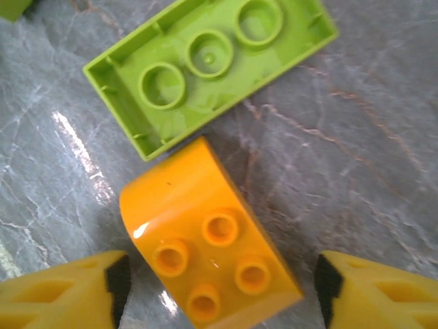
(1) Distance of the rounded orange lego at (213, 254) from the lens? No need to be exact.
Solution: The camera is 7 centimetres from the rounded orange lego at (213, 254).
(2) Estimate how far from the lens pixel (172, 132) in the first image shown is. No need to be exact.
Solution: 9 centimetres or so.
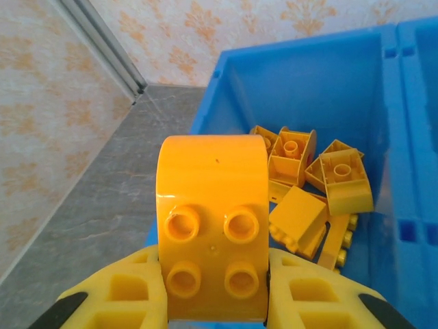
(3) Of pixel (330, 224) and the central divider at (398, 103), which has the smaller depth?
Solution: The central divider at (398, 103), it seems.
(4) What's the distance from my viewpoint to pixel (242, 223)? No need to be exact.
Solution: Its depth is about 7 centimetres.
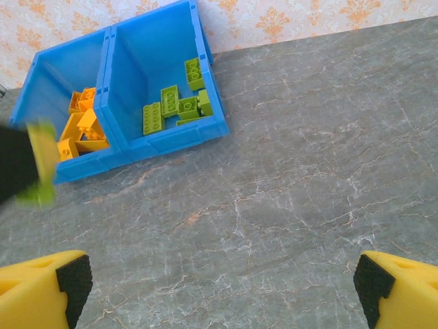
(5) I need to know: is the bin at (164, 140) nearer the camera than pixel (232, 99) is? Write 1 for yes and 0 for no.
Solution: 1
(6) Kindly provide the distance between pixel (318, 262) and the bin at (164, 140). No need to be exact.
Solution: Estimated: 25 centimetres.
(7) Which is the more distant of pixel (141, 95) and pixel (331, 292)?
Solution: Looks like pixel (141, 95).
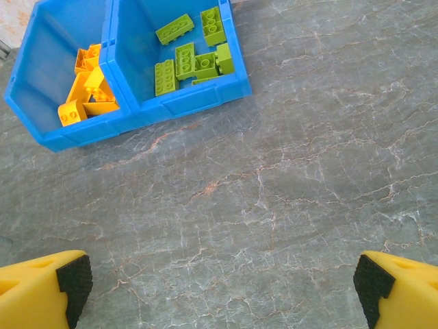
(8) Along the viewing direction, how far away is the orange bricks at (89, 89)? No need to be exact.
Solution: Its depth is about 40 centimetres.
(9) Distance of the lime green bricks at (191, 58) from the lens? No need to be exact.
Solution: Depth: 41 centimetres.
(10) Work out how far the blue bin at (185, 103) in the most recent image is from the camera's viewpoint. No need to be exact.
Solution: Its depth is about 34 centimetres.
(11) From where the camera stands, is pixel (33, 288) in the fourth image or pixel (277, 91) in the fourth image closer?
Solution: Pixel (33, 288) in the fourth image, it seems.
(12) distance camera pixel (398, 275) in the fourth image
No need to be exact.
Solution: 7 centimetres from the camera.
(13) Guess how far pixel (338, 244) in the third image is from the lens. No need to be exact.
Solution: Roughly 30 centimetres.
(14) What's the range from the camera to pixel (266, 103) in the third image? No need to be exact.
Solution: Roughly 43 centimetres from the viewpoint.
